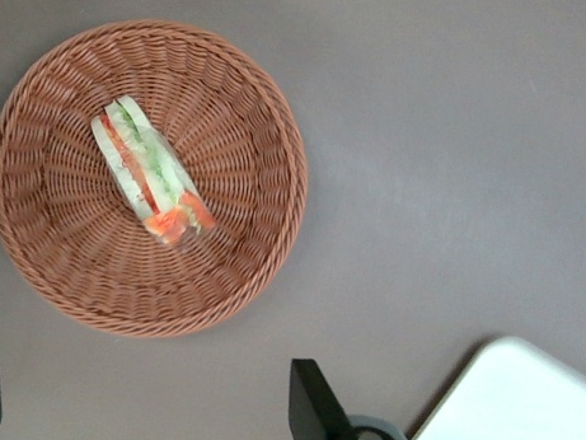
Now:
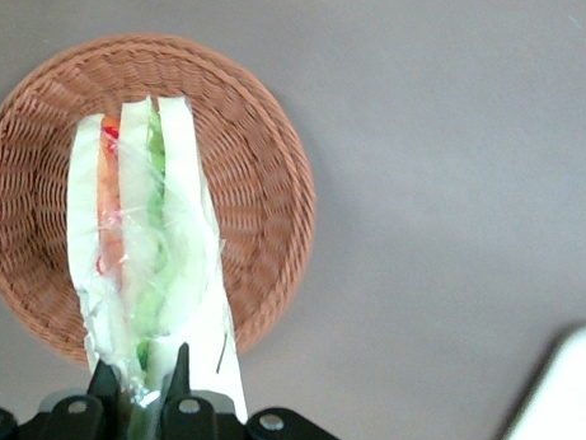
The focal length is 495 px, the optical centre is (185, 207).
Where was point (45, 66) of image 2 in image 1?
[85, 35]
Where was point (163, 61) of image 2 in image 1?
[194, 52]
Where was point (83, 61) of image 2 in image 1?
[122, 38]
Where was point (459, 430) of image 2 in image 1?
[387, 415]
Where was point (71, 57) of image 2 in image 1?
[112, 32]
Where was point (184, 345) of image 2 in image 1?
moved
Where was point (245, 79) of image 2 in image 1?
[266, 81]
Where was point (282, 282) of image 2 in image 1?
[266, 268]
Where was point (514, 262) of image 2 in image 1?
[455, 277]
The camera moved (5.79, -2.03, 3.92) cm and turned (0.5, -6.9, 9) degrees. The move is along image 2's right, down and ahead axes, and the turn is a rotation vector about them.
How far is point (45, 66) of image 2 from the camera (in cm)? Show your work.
Match in image 1: (85, 35)
Lens distortion: small
With the camera's turn undone = (85, 35) rotated by (-0.5, 6.9, -9) degrees = (121, 56)
Disparity in x = 121 - 45 = 76 px
Pixels from centre = 121 - 185 = -64 px
Depth = (focal length × move right - pixels from centre × move ahead) / disparity = (495 × 5.79 - (-64) × 3.92) / 76 = (2866.05 - (-250.88)) / 76 = 3116.93 / 76 = 41.0 cm
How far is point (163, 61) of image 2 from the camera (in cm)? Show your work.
Match in image 1: (194, 52)
Lens distortion: small
With the camera's turn undone = (194, 52) rotated by (-0.5, 6.9, -9) degrees = (229, 52)
Disparity in x = 229 - 163 = 66 px
Pixels from centre = 229 - 185 = 44 px
Depth = (focal length × move right - pixels from centre × move ahead) / disparity = (495 × 5.79 - 44 × 3.92) / 66 = (2866.05 - 172.48) / 66 = 2693.57 / 66 = 40.8 cm
